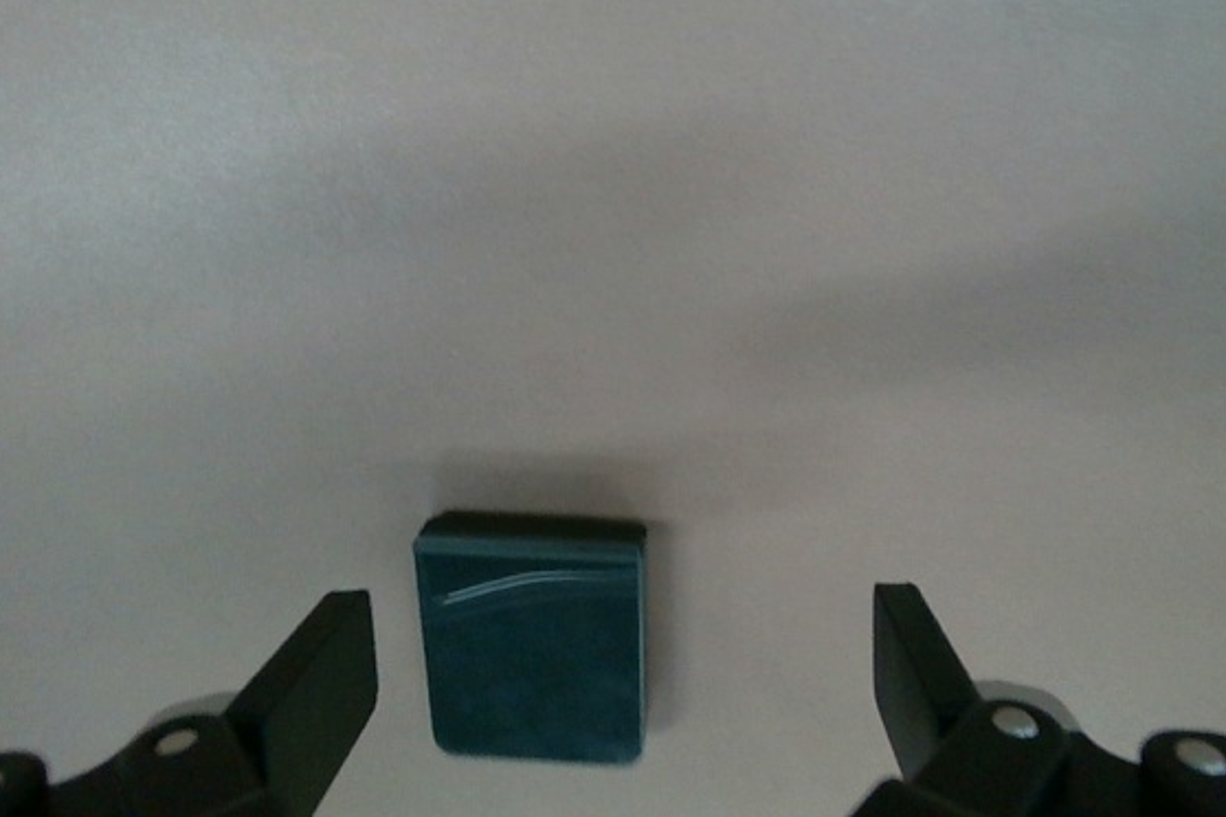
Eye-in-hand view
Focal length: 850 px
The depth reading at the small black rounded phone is 26.4 centimetres.
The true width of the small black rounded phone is 6.9 centimetres.
